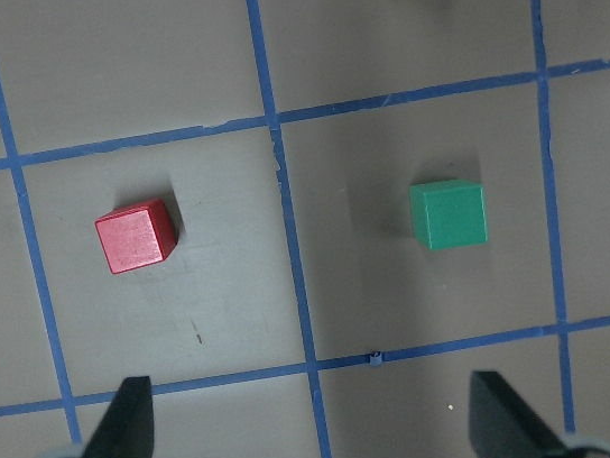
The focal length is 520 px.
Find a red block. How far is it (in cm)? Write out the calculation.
Position in the image: (137, 235)
Edges: (103, 247), (171, 224)
Size in the image = sqrt((171 - 103)**2 + (247 - 224)**2) = 72 px
Physical size ~ 6.3 cm
Depth = focal length * physical size / size in the image = 520 * 6.3 / 72 = 45.5 cm
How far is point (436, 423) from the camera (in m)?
0.51
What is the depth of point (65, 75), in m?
0.47
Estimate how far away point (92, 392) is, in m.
0.51
